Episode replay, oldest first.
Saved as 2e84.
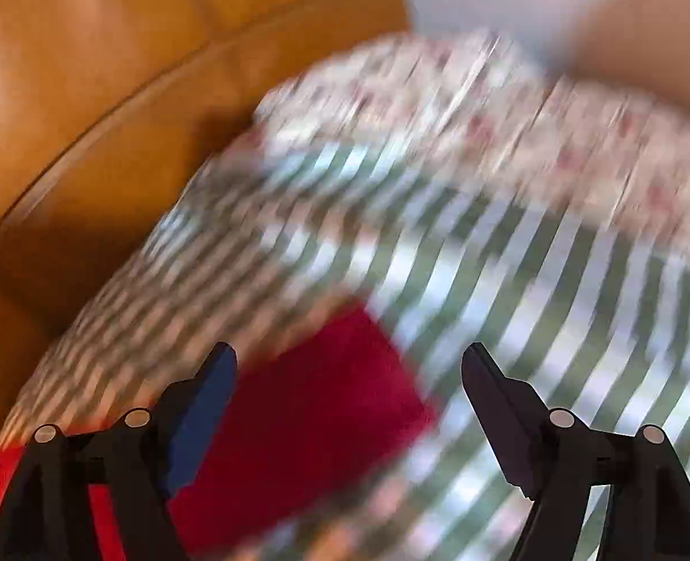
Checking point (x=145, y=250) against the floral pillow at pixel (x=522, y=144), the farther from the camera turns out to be point (x=145, y=250).
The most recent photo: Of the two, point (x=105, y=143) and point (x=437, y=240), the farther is point (x=105, y=143).
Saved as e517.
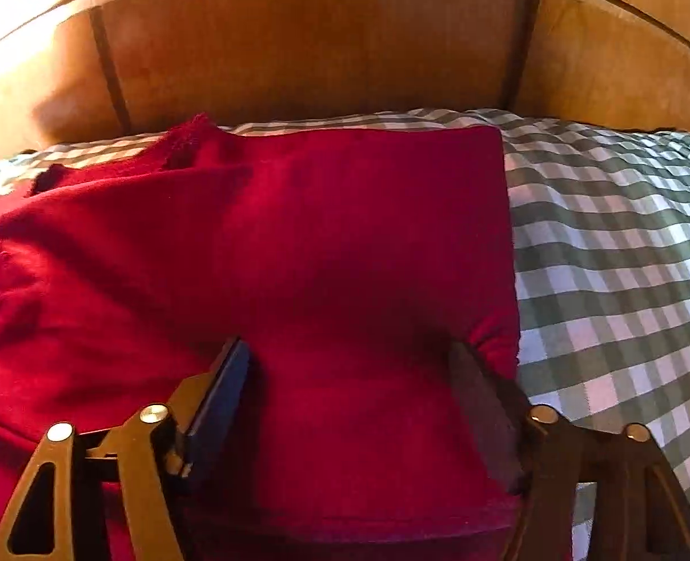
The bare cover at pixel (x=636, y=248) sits 16.4 centimetres from the camera.
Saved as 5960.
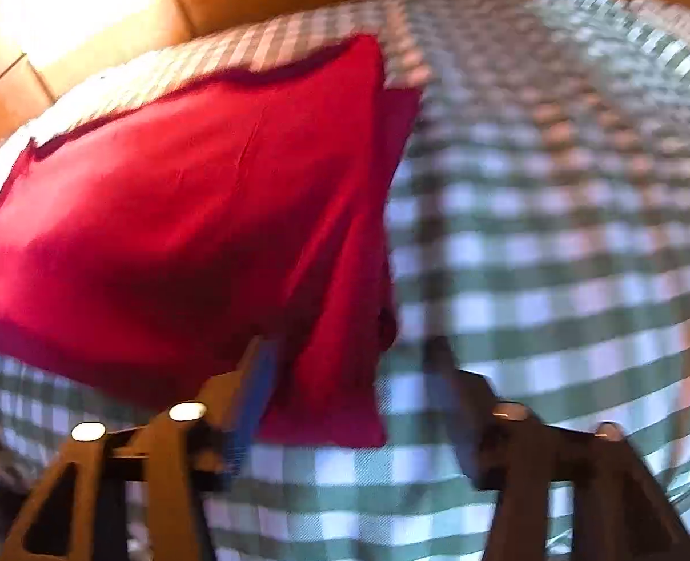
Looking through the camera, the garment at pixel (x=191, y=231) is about 14.1 centimetres away.
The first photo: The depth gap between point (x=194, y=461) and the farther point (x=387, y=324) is 15.2 centimetres.
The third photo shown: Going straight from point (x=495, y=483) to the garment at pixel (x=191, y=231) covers 14.2 centimetres.
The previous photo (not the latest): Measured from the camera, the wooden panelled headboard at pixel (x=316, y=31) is 24.1 centimetres away.
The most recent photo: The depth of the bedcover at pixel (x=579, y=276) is 13.7 centimetres.
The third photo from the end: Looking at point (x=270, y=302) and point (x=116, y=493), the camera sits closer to point (x=116, y=493).
